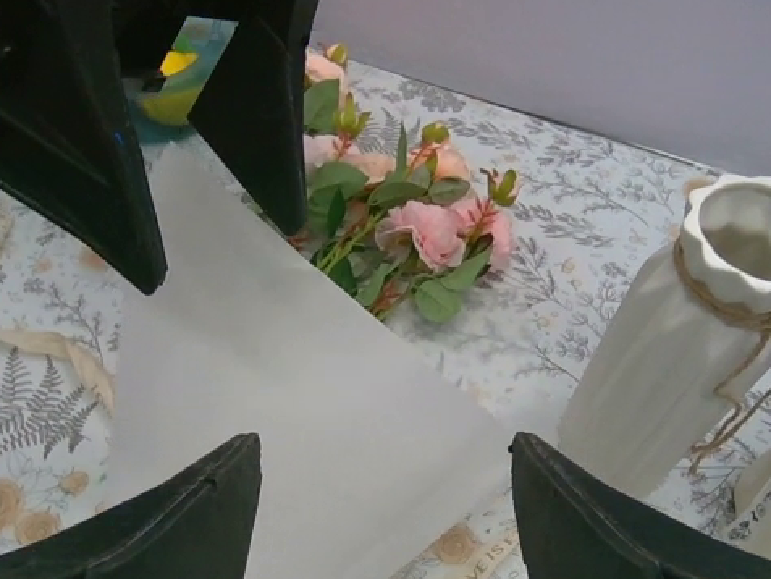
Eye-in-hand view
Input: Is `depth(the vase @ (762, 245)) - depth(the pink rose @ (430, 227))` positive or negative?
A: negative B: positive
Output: A
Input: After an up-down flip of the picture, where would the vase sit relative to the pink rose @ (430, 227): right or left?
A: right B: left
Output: A
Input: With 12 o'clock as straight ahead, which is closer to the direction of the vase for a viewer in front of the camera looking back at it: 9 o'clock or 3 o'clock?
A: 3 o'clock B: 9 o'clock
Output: B
